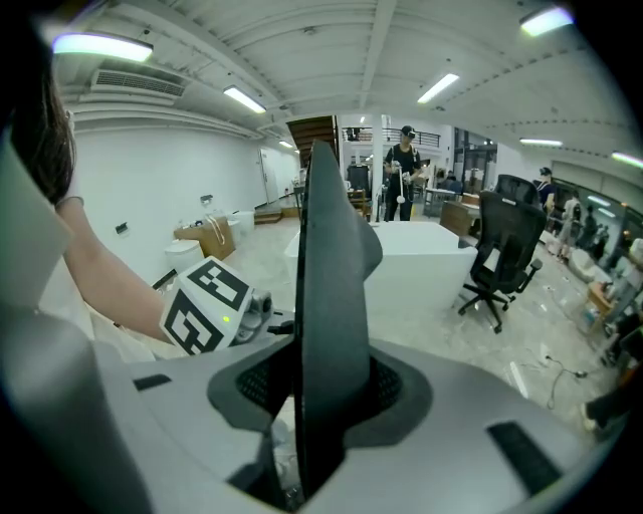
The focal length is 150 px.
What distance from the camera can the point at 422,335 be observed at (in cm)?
94.6

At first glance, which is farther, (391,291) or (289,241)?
(289,241)

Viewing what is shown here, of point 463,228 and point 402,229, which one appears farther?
point 463,228

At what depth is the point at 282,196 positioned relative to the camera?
5.61 m

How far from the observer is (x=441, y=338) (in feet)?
2.91

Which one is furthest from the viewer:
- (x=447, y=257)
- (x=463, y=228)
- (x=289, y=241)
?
(x=289, y=241)

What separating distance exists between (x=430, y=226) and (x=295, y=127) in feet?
14.19

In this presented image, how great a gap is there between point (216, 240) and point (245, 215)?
129.4 centimetres

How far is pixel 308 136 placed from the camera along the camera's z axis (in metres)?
3.64

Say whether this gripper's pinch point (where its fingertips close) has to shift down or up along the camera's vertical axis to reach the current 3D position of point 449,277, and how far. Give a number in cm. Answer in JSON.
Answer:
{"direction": "down", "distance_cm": 7.8}

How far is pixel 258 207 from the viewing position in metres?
4.59

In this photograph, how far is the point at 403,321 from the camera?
1.08 metres

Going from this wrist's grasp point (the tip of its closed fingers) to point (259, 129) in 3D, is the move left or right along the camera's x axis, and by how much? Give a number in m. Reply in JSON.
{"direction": "left", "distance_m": 1.650}

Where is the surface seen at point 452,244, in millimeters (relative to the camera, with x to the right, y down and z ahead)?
(1044, -127, 1004)

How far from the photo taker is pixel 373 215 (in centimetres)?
377.6

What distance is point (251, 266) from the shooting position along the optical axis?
2.00m

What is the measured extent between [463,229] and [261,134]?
518.5cm

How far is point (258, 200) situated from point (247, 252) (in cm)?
293.6

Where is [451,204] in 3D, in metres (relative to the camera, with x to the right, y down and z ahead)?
(1.740, -0.758, 1.627)

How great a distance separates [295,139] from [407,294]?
4.92 m

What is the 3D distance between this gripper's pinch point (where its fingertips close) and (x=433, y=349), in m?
1.21

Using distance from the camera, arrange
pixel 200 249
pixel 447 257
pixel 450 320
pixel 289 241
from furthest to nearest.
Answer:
pixel 289 241
pixel 200 249
pixel 450 320
pixel 447 257

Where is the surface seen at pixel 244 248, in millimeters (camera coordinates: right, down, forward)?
(-1424, -213, 2582)

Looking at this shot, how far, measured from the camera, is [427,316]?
3.559 feet

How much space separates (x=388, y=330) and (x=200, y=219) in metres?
3.52

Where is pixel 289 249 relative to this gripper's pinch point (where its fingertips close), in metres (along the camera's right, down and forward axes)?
(-0.226, -0.128, 0.948)

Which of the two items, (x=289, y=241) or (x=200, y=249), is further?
(x=289, y=241)
